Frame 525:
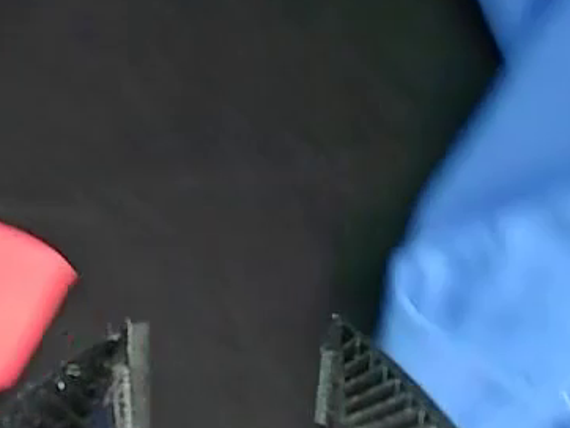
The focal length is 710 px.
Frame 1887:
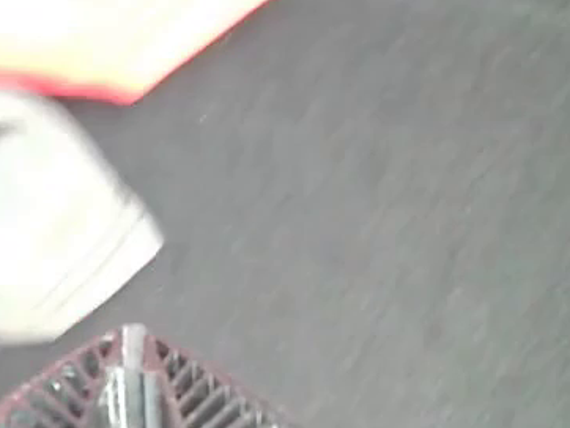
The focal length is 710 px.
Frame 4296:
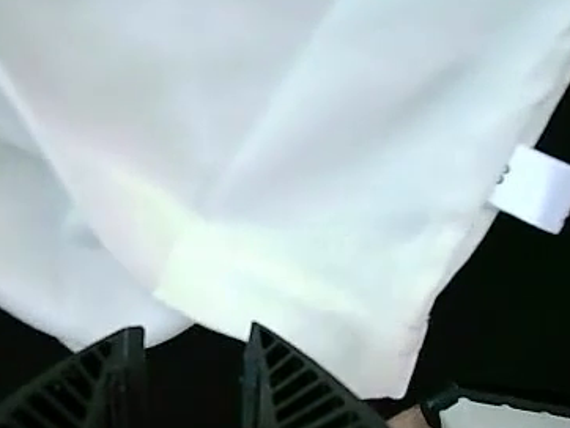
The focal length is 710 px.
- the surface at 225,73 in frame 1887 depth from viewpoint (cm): 19.0
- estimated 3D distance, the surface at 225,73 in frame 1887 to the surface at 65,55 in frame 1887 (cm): 4.5
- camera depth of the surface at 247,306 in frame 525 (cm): 22.5
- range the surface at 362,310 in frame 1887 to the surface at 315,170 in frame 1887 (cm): 4.8
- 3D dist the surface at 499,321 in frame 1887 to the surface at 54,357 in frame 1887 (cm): 14.0
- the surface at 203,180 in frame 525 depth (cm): 21.0
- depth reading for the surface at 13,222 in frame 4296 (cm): 20.4
